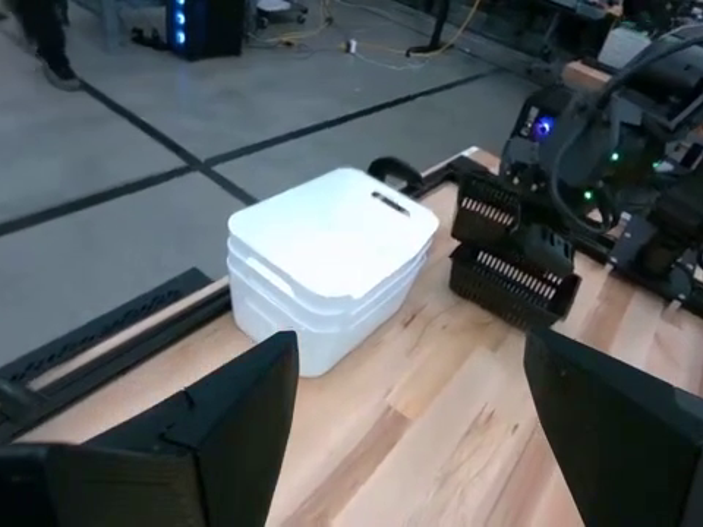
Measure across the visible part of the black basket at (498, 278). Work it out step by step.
Actual span ≈ 14.4 cm
Opposite edges: (452, 269), (568, 308)
Span in pixels = √((568 - 452)² + (308 - 269)²) = 122 px
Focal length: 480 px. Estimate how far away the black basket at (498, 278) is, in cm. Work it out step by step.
Distance = focal length × actual span / span in pixels = 480 × 14.4 / 122 = 56.7 cm
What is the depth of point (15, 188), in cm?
190.2
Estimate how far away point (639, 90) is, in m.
0.424
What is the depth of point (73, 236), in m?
1.769
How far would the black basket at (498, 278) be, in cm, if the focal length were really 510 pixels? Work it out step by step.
Distance = focal length × actual span / span in pixels = 510 × 14.4 / 122 = 60.2 cm
